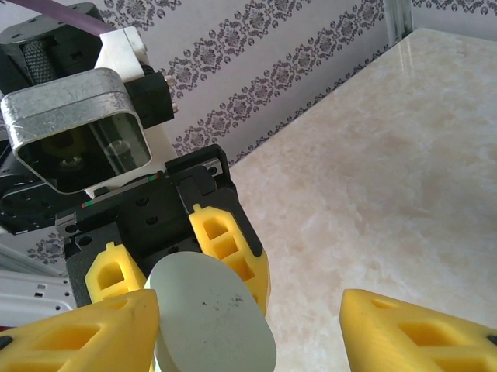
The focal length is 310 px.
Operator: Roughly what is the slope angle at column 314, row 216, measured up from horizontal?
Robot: Approximately 0 degrees
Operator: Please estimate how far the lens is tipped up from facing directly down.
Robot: Approximately 48 degrees
